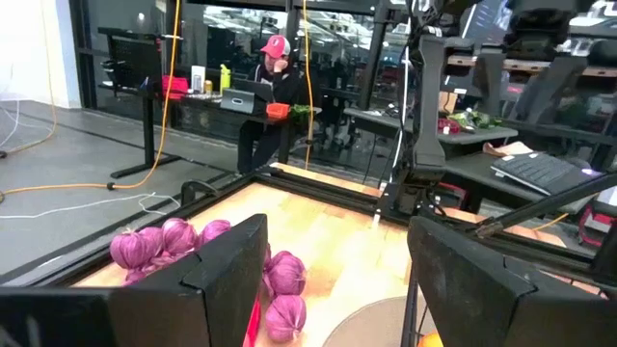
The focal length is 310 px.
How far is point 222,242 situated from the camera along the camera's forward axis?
0.263 ft

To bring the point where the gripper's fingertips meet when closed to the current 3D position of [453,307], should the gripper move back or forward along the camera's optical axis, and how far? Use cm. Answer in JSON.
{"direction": "back", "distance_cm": 3.2}

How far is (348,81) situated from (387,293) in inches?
116.13

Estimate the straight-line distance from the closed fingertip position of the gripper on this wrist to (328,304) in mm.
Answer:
388

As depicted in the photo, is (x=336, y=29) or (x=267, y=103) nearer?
(x=267, y=103)

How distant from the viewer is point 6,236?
1722 millimetres

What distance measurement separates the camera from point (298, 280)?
39.9cm

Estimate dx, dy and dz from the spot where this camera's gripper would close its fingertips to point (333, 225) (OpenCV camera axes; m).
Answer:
(0.038, 0.092, 0.576)

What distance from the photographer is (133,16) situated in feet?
11.943

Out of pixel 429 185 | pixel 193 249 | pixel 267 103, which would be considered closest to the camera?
pixel 193 249

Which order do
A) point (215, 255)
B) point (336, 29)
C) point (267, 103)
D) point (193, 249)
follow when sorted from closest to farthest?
point (215, 255) < point (193, 249) < point (267, 103) < point (336, 29)

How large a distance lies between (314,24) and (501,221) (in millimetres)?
3012

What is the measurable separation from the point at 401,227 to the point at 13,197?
2.651 metres

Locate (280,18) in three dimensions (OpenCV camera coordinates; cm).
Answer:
(-33.7, -167.8, 334.2)

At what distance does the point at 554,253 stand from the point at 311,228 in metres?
0.502

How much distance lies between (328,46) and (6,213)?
2874mm

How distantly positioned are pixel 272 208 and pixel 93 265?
36.8cm

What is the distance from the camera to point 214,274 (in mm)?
64

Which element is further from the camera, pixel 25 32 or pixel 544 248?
pixel 25 32

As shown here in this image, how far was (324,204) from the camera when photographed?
78.7 cm

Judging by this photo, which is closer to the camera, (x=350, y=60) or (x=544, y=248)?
(x=544, y=248)

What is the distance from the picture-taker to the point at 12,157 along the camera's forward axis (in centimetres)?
268.5

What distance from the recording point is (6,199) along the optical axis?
2079 millimetres

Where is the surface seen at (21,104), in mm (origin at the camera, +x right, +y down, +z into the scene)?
(-3564, -860, 3795)

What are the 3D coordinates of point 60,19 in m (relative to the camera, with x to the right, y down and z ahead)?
(-3.086, -1.902, 3.789)

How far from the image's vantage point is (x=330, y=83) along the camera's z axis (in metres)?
3.241

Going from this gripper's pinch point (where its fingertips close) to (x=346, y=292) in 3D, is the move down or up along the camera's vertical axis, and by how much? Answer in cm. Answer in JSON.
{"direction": "down", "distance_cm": 16.6}
